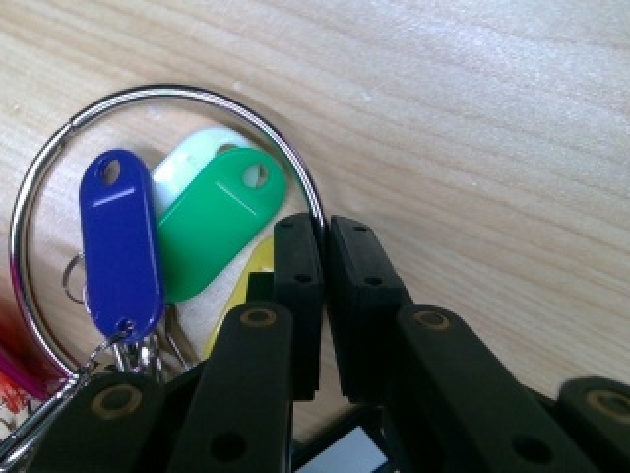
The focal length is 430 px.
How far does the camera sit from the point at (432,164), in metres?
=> About 0.110 m.
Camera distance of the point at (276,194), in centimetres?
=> Roughly 9.2 cm from the viewpoint.
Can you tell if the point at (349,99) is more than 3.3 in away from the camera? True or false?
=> true
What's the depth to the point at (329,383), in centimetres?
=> About 11.3 cm.
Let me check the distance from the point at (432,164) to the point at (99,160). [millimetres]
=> About 85 mm.
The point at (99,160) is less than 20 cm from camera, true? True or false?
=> true
